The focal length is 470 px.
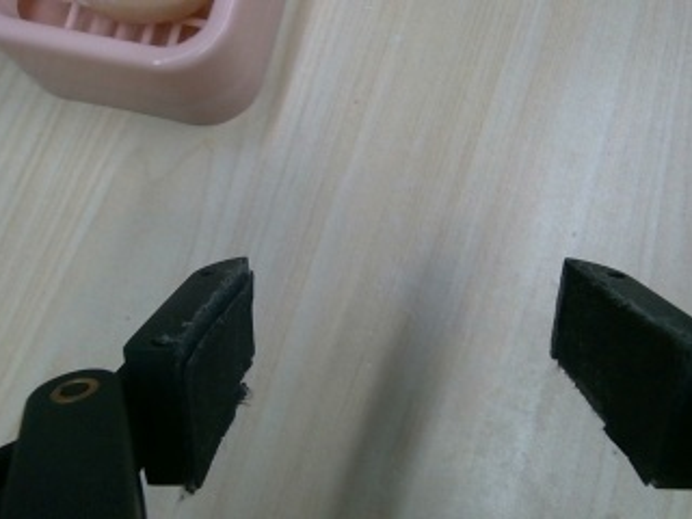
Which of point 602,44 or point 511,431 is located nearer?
point 511,431

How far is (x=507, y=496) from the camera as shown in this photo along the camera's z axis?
141 millimetres

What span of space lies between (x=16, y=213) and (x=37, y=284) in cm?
2.6

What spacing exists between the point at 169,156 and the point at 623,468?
0.178 metres

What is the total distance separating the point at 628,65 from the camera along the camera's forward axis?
6.37 inches

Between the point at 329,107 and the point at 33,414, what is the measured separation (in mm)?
130

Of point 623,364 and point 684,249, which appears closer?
point 623,364

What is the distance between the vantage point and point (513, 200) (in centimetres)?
15.5

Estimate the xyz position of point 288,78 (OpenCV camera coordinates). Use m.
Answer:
(-0.020, -0.064, 0.166)

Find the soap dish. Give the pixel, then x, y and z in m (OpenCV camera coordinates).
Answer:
(137, 65), at (-0.060, -0.056, 0.136)

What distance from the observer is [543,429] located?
143 mm

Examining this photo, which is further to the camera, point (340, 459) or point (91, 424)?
point (340, 459)

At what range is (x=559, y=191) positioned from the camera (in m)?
0.155

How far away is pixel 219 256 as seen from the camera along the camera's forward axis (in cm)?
15.6

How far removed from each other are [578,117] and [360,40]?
0.267ft

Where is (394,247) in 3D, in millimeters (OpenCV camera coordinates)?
(16, -4, 154)

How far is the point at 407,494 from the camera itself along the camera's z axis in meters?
0.142

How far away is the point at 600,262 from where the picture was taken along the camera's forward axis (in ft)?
0.495
